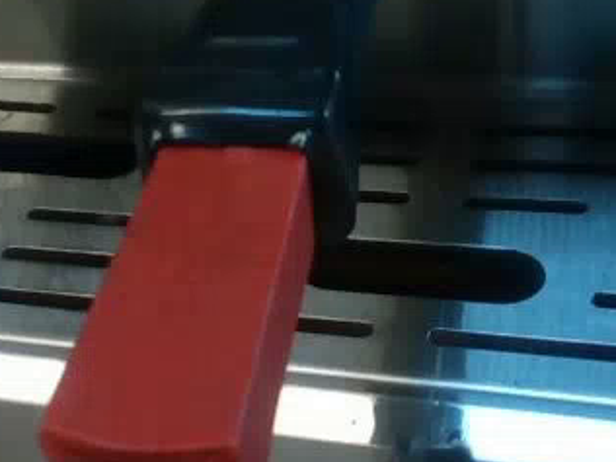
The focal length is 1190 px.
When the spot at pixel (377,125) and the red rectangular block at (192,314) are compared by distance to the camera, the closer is the red rectangular block at (192,314).
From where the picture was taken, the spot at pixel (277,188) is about 14 cm away.
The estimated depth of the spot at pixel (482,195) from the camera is 30 cm.
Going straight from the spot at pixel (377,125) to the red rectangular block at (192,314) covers 20 cm.
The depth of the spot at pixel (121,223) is 30 cm.
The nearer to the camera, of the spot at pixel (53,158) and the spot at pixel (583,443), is the spot at pixel (583,443).
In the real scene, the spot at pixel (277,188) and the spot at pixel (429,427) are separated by 11 cm, point to point.
